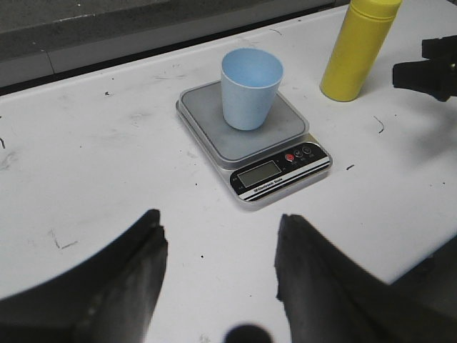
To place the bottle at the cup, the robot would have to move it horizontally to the left in the image.
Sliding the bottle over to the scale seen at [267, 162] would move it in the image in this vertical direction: down.
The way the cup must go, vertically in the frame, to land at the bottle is up.
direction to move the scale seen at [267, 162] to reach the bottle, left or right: right
